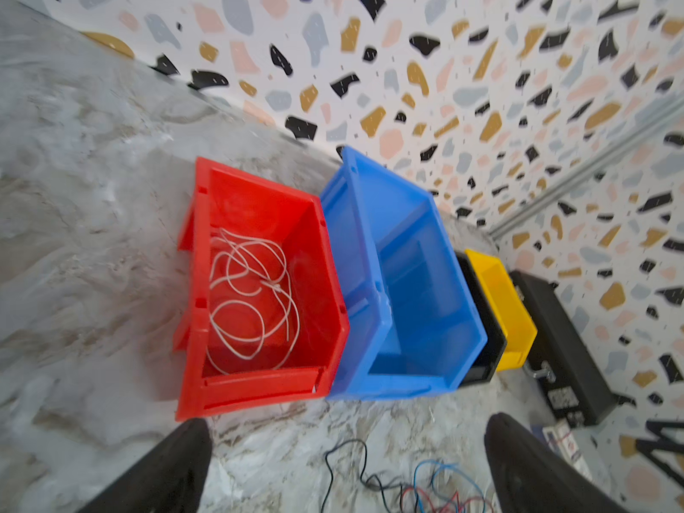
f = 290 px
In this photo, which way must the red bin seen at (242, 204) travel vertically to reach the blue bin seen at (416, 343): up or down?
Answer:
down
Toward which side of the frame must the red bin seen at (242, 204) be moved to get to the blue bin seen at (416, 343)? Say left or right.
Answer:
right
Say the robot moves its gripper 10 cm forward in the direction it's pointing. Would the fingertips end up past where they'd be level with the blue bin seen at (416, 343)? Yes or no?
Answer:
no
